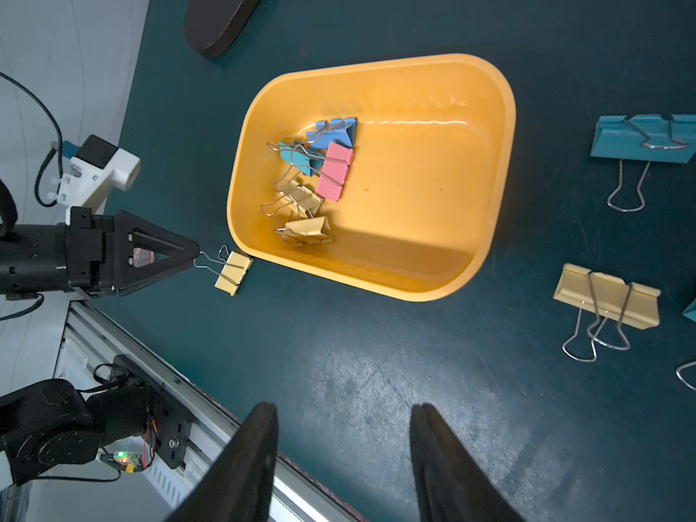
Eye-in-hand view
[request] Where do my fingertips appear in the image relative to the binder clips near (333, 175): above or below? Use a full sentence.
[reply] The fingertips appear below the binder clips near (333, 175) in the image.
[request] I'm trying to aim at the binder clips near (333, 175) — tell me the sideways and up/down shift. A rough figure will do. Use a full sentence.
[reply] The sideways and vertical offset from the gripper's axis to the binder clips near (333, 175) is 4 mm left and 22 mm up.
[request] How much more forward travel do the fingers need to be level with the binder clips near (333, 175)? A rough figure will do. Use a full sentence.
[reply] Measured along the approach axis, the fingertips are short of the binder clips near (333, 175) by 241 mm.
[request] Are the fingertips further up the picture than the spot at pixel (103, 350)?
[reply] No.
